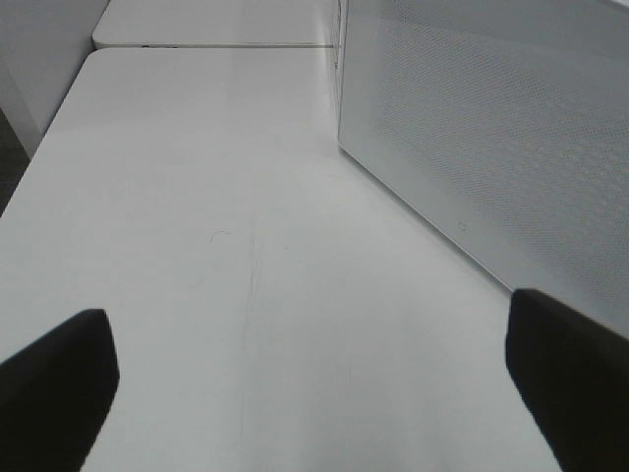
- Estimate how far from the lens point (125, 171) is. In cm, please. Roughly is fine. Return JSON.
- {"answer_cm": 54}
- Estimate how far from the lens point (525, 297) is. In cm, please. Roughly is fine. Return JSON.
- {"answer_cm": 11}
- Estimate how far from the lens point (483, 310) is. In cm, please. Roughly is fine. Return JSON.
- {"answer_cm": 42}
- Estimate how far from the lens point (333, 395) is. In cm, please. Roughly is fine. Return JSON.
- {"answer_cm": 37}
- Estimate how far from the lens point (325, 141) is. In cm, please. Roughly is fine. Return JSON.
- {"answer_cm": 57}
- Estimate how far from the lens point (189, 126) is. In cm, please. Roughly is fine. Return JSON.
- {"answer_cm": 59}
